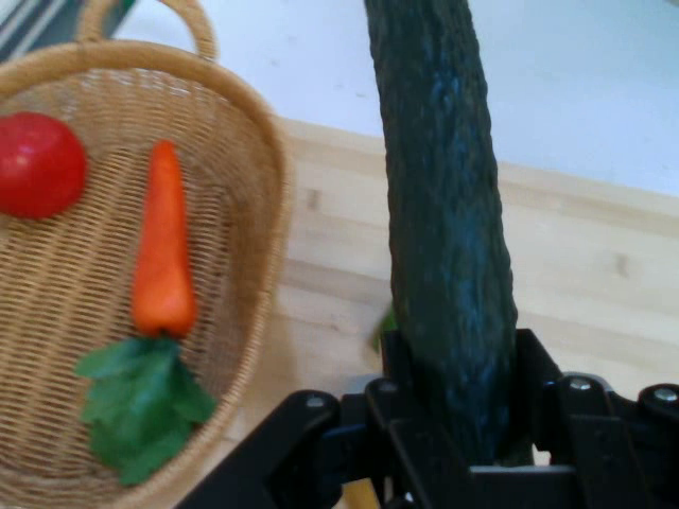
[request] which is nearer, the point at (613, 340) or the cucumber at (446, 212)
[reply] The cucumber at (446, 212)
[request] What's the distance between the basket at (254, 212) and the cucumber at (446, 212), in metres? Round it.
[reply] 0.35 m
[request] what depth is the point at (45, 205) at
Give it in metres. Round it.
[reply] 0.46 m
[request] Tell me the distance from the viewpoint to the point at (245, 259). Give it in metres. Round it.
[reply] 0.47 m
